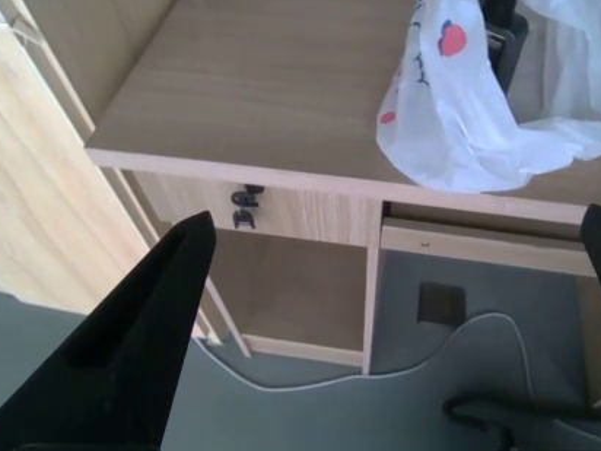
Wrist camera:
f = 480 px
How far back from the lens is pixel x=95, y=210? Approx. 28.9 in.
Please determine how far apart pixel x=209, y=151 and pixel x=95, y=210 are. Approx. 11.7 in.
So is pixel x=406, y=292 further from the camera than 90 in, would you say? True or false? False.
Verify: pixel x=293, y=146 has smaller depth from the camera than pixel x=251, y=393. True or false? True.
